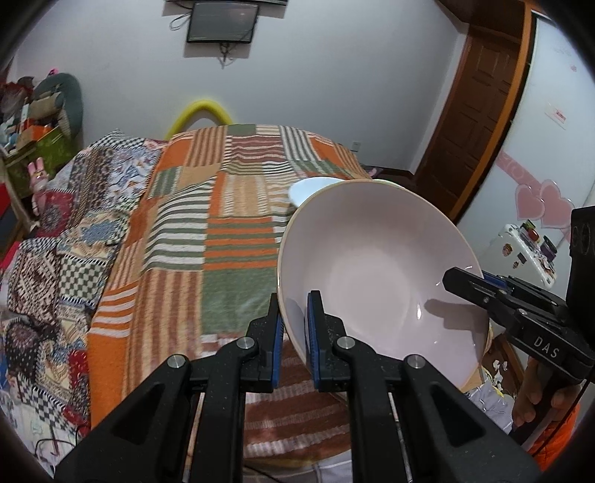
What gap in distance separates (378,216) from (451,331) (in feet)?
0.347

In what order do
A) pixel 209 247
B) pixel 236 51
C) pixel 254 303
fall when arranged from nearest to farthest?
pixel 254 303 < pixel 209 247 < pixel 236 51

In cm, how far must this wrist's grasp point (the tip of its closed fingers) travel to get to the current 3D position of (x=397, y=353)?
8.7

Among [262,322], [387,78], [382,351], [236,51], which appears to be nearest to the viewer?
[262,322]

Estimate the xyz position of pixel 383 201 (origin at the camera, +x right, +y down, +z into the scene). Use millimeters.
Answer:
(64, -30, 162)

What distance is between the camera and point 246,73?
45.23 inches

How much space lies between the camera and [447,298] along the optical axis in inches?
5.81

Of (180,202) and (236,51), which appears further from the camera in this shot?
(236,51)

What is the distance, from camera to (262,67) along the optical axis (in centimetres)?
115.4

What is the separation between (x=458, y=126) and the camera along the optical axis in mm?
1566

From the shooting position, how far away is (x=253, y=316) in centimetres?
28.4

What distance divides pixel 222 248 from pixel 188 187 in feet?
0.900

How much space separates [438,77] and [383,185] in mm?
2427

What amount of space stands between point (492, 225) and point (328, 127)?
1.396 meters

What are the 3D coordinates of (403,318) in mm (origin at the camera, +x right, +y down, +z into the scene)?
(83, 62, 159)

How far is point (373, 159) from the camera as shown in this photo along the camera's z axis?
2046 mm

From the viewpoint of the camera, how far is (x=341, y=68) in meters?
1.299

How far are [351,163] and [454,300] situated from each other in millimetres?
752

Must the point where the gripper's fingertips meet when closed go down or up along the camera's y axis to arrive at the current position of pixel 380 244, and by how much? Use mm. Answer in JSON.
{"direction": "up", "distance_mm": 32}

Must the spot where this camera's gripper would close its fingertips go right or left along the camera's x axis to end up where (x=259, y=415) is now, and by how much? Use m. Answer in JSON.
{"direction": "left", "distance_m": 0.043}

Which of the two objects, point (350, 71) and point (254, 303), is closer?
point (254, 303)

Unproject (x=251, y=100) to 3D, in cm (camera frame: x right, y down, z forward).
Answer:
(-31.5, -93.6, 130.7)

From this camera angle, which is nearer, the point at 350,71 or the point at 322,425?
the point at 322,425

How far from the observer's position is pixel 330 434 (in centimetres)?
18.7

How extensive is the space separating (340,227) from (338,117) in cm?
177.3

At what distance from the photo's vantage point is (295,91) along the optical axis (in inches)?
53.30

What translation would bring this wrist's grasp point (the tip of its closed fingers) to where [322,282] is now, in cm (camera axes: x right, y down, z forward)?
(1.7, -0.6, 2.1)
